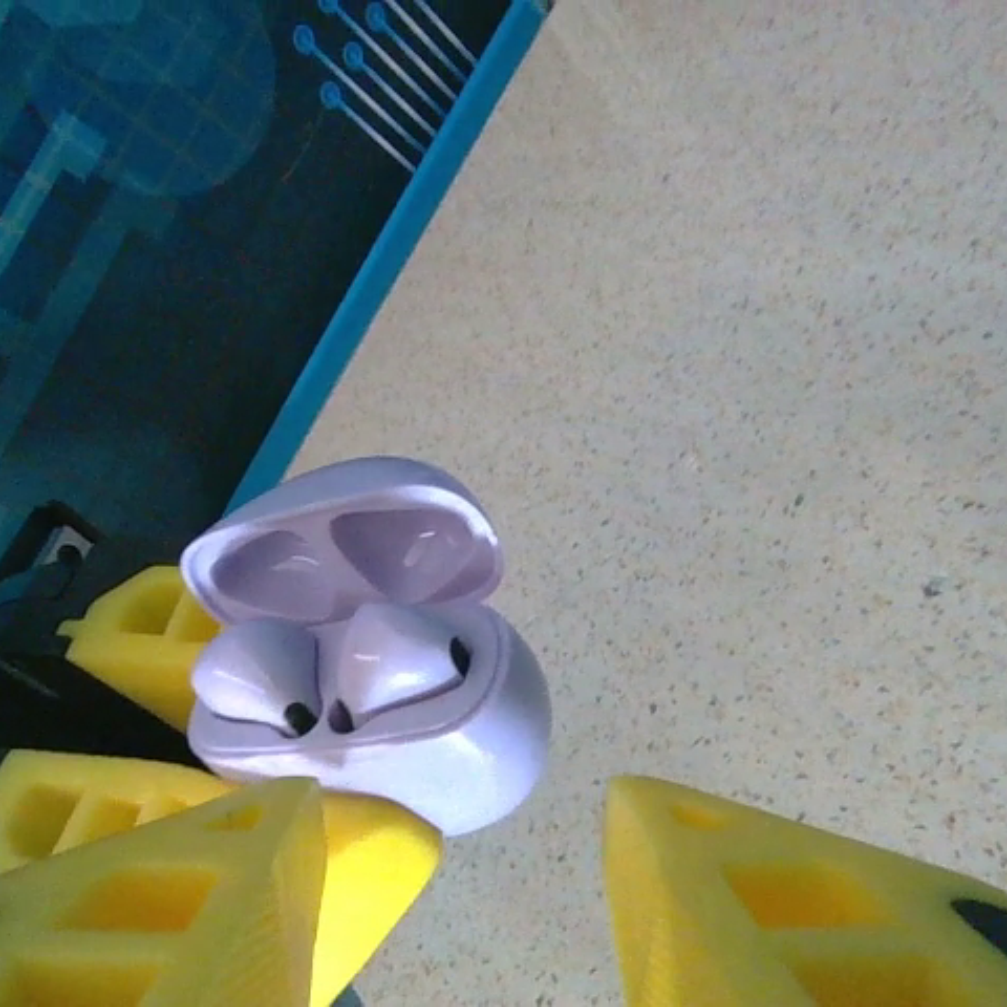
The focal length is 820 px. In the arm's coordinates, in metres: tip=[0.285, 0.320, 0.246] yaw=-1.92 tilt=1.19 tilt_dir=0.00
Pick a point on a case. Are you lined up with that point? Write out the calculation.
Case: at (458, 745)
Where the gripper would land if lowered straight down: (990, 969)
Gap right in the picture ≈ 0.002 m
Gap up in the picture ≈ 0.007 m
Picture right, in the arm's axes = (cos(yaw), sin(yaw)) = (cos(-1.92), sin(-1.92)) = (-0.342, -0.940)
Picture up, in the arm's axes = (-sin(yaw), cos(yaw)) = (0.940, -0.342)
Move = gap right × picture right + gap up × picture up = 0.002 × (-0.342, -0.940) + 0.007 × (0.940, -0.342) = (0.006, -0.004) m
Target = tip + move = (0.285, 0.320) + (0.006, -0.004) = (0.291, 0.316) m
Distance to move = √(0.006² + (-0.004)²) = 0.007 m
Lined up (within 0.02 m)? 0.007 < 0.02, so yes
